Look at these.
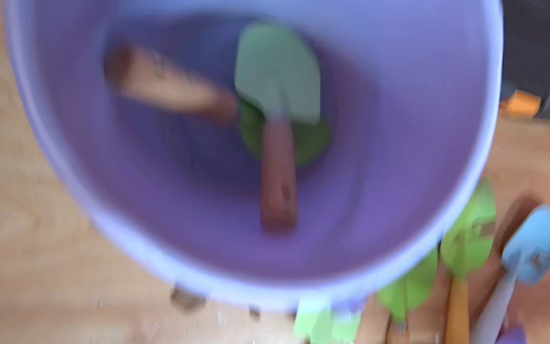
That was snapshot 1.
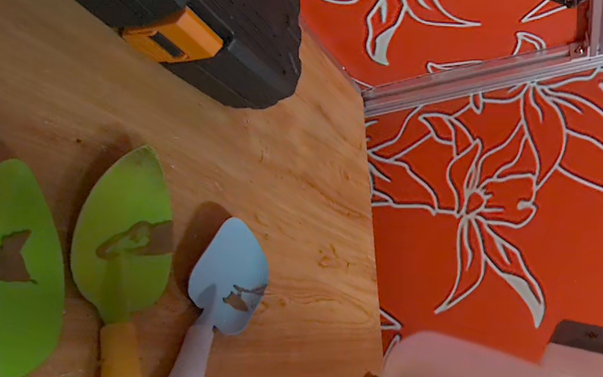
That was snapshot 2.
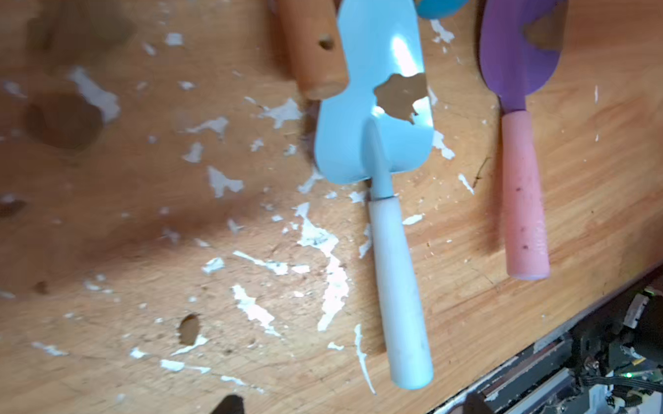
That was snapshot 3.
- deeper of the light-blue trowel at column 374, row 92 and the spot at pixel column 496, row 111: the spot at pixel column 496, row 111
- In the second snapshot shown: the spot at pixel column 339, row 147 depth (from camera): 72.8 centimetres
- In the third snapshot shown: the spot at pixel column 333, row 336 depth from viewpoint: 19.3 centimetres
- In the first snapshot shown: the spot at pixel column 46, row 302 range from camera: 28.8 centimetres
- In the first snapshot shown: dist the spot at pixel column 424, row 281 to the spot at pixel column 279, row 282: 27.0 centimetres
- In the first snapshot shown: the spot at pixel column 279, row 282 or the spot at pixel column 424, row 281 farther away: the spot at pixel column 424, row 281
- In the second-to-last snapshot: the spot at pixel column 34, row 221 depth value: 32.0 centimetres
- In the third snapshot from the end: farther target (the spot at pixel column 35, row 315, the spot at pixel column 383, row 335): the spot at pixel column 383, row 335
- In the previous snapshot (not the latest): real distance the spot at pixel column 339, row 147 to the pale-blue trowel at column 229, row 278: 32.5 centimetres
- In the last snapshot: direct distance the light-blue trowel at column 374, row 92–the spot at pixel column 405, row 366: 14.2 centimetres
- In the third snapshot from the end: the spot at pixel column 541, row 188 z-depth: 39.2 centimetres
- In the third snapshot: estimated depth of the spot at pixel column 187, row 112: 15.0 centimetres
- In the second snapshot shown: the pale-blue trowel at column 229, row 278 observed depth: 44.9 centimetres
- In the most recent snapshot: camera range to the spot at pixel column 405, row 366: 18.1 centimetres
